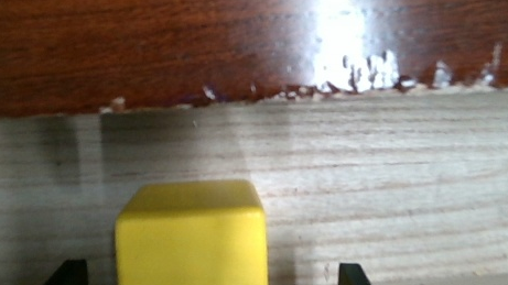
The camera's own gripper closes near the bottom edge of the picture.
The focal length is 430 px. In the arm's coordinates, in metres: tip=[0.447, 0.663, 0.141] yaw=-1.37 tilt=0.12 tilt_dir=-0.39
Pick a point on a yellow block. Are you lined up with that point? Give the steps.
Yellow block: at (190, 238)
Where the gripper would land: (217, 273)
Error right in the picture ≈ -0.009 m
Error up in the picture ≈ 0.021 m
Picture right, in the arm's axes = (cos(yaw), sin(yaw)) = (cos(-1.37), sin(-1.37)) = (0.199, -0.980)
Picture up, in the arm's axes = (-sin(yaw), cos(yaw)) = (0.980, 0.199)
Move = error right × picture right + error up × picture up = -0.009 × (0.199, -0.980) + 0.021 × (0.980, 0.199) = (0.019, 0.013) m
Goal = tip + move = (0.447, 0.663) + (0.019, 0.013) = (0.466, 0.676) m
Length of the move = √(0.019² + 0.013²) = 0.023 m
Lined up (within 0.02 m)? 0.023 ≥ 0.02, so no
